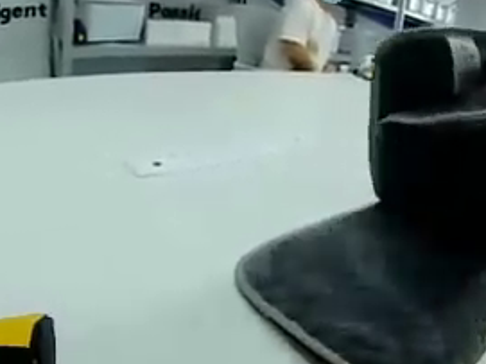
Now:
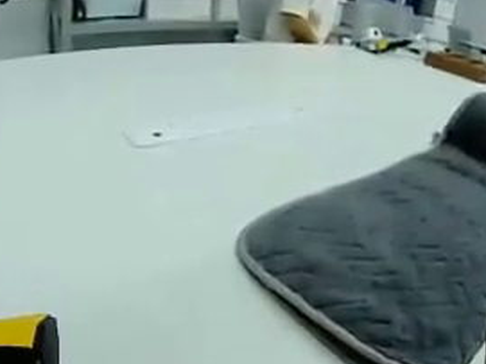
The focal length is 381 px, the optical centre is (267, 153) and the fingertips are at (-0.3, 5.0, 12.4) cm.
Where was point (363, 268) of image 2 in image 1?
[356, 296]
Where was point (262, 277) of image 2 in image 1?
[260, 305]
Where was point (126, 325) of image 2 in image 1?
[126, 345]
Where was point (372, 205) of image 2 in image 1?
[365, 235]
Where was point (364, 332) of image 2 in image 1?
[357, 358]
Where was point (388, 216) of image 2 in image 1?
[381, 246]
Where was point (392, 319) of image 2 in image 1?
[384, 345]
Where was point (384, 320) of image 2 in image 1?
[377, 346]
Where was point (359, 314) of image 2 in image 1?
[352, 341]
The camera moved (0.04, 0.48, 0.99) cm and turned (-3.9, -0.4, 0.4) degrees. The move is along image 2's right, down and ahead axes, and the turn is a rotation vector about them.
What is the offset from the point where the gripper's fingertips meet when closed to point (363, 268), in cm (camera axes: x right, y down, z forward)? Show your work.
In image 1: (356, 296)
Lens distortion: too large to triangulate
Estimated depth ≈ 22.3 cm
Right of the camera ≈ 5.9 cm
Down from the camera ≈ 7.1 cm
Offset = (right, down, depth) - fingertips = (5.9, 7.1, 22.3) - (-0.3, 5.0, 12.4) = (6.2, 2.1, 9.9) cm
Would the fingertips close on that exact spot? no
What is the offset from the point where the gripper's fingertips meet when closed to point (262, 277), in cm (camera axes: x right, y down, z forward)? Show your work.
In image 1: (260, 305)
Lens distortion: small
Corrected for the turn = (260, 305) rotated by (3.9, 0.4, -0.4) degrees = (264, 276)
Disparity in x = 264 - 262 = 2 px, too small to triangulate
Estimated depth ≈ 21.8 cm
Right of the camera ≈ -0.3 cm
Down from the camera ≈ 7.3 cm
Offset = (right, down, depth) - fingertips = (-0.3, 7.3, 21.8) - (-0.3, 5.0, 12.4) = (0.0, 2.3, 9.4) cm
Would the fingertips close on that exact spot? no
